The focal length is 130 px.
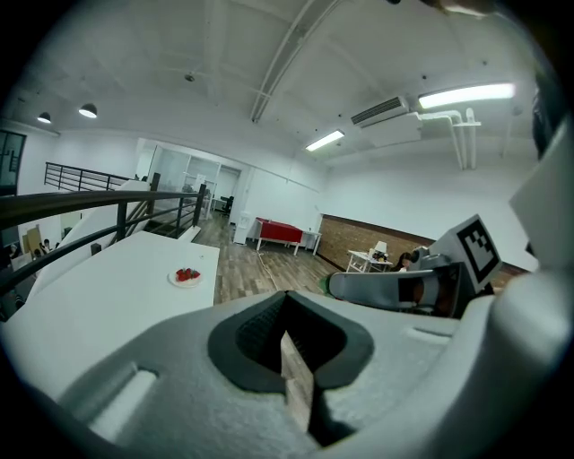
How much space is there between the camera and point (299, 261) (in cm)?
338.4

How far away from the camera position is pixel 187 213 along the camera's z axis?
2.337m

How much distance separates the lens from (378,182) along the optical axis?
2.899m

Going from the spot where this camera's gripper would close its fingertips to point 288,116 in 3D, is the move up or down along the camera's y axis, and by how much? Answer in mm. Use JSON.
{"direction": "up", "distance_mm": 2815}

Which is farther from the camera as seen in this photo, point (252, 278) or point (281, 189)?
point (281, 189)

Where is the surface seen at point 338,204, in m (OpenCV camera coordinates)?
(1.636, -0.643, 4.004)

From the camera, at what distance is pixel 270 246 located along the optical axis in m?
3.927

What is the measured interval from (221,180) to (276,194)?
336.5 cm

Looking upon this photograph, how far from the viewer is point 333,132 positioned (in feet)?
7.301

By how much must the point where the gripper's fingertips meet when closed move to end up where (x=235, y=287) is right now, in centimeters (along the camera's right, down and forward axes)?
(-69.2, 78.9, 156.6)

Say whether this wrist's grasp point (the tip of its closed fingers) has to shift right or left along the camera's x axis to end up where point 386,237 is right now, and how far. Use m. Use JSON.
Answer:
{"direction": "right", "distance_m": 2.227}

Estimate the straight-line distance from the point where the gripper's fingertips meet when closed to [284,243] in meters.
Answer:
4.473

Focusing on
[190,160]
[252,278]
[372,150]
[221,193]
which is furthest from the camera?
[221,193]

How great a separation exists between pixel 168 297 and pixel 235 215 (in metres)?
5.160

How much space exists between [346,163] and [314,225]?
236.5cm

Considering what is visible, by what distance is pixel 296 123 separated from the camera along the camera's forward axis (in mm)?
3047

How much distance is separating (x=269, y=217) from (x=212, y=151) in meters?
2.489

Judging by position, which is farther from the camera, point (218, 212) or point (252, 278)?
point (218, 212)

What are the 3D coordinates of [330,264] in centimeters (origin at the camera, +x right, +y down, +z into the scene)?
(129.4, 114.7, 372.1)

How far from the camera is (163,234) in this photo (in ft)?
8.210

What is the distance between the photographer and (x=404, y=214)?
226.1 centimetres

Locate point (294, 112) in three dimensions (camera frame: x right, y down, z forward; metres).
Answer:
(0.208, -2.685, 2.646)

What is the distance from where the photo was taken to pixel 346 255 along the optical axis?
11.341 feet

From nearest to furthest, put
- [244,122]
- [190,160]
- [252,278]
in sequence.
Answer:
1. [252,278]
2. [244,122]
3. [190,160]

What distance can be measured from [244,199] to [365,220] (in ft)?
11.165

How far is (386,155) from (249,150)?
362.6 centimetres
